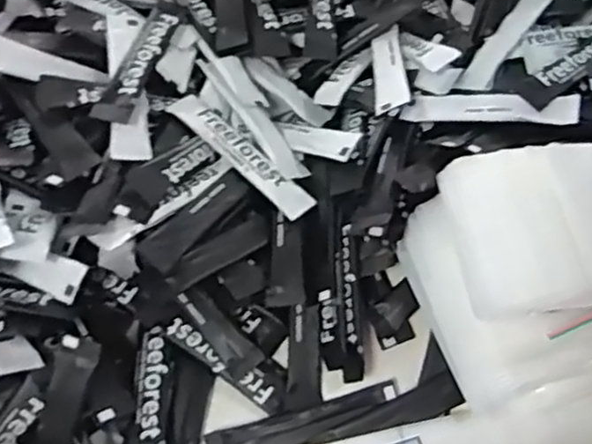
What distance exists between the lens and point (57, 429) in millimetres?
428

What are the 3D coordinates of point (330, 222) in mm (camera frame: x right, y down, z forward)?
(24, 0, 461)

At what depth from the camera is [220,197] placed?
0.465m

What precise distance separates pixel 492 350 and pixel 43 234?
0.938ft

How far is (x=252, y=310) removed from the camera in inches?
18.40

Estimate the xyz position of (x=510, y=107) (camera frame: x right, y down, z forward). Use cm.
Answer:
(14.2, -7.6, 43.8)

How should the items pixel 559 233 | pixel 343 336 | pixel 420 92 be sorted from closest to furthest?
1. pixel 559 233
2. pixel 343 336
3. pixel 420 92

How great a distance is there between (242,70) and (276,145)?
0.234 feet

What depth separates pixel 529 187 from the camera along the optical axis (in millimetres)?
383

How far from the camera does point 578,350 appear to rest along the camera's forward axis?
0.399 metres

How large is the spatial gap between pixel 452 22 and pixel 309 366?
0.909 ft

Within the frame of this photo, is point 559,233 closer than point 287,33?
Yes

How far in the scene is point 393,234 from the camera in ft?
1.480

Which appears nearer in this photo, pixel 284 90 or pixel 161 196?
pixel 161 196

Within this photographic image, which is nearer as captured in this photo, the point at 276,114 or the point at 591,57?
the point at 591,57

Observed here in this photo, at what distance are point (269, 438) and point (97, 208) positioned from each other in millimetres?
177

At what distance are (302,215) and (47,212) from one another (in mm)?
160

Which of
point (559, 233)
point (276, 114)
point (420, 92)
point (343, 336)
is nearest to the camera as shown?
point (559, 233)

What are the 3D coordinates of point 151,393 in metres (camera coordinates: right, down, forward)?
(-0.088, 0.107, 0.444)

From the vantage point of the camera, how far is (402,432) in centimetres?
41.6

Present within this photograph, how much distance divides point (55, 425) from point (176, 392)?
0.070 meters

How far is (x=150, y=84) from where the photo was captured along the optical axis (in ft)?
1.614

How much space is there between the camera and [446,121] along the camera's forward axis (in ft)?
1.527
